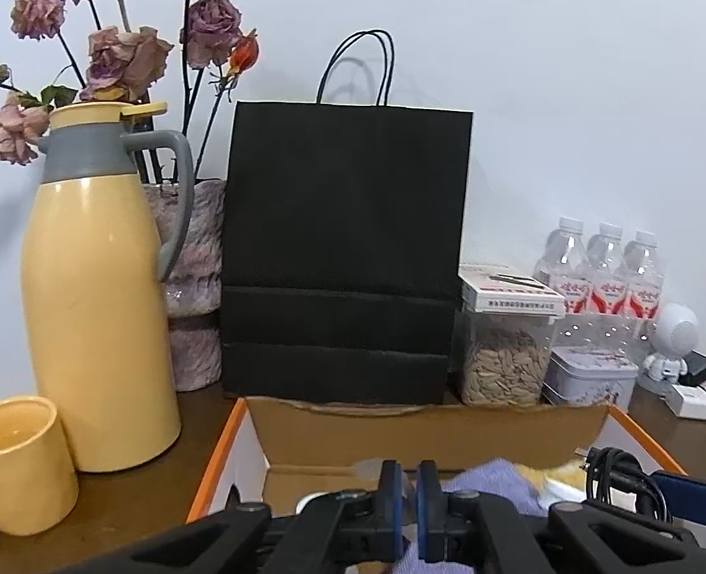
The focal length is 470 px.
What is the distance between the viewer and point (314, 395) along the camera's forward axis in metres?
0.516

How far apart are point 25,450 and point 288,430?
213 mm

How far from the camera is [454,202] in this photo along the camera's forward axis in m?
0.467

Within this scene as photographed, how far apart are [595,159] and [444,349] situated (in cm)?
34.3

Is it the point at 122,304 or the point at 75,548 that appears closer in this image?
the point at 75,548

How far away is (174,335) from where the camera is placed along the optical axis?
1.655ft

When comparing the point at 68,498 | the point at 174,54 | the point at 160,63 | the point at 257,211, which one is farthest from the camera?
the point at 174,54

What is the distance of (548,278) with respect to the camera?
565mm

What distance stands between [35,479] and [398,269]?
390 millimetres

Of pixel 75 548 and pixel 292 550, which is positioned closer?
pixel 292 550

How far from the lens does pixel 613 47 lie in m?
0.530

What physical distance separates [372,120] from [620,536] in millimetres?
453

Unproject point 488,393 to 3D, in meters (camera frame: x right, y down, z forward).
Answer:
(0.153, 0.120, 0.511)

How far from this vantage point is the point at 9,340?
621 millimetres

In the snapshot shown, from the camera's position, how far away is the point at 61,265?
1.050 feet

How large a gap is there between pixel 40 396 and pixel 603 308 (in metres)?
0.647

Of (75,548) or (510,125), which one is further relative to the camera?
(510,125)

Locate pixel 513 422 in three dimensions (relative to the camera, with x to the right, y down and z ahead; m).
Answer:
(0.135, 0.113, 0.368)

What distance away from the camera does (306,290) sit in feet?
1.636

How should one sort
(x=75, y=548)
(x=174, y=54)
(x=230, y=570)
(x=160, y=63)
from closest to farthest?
1. (x=230, y=570)
2. (x=75, y=548)
3. (x=160, y=63)
4. (x=174, y=54)

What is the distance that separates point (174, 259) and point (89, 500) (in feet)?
0.700

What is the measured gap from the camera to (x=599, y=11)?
51.8cm

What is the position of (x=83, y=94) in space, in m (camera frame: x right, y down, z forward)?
(-0.257, -0.191, 0.368)
